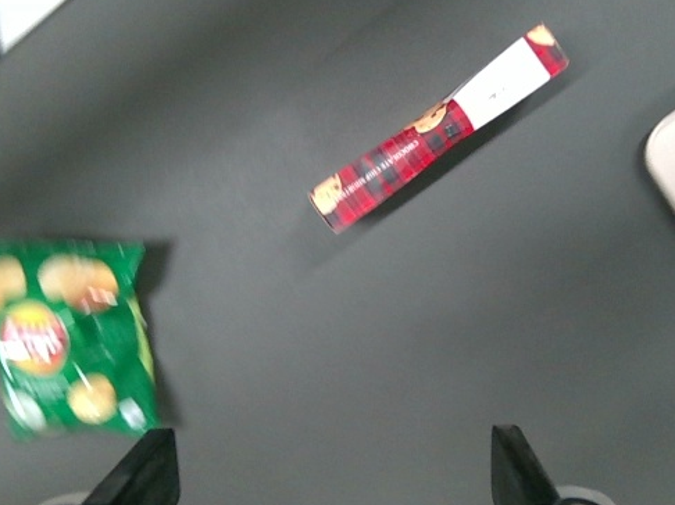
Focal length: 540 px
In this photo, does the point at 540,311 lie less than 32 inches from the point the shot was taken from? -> yes
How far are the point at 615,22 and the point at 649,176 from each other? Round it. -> 6 inches
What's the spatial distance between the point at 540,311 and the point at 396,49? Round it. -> 11 inches
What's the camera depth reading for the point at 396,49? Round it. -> 20 inches
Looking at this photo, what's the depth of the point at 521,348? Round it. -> 21 inches
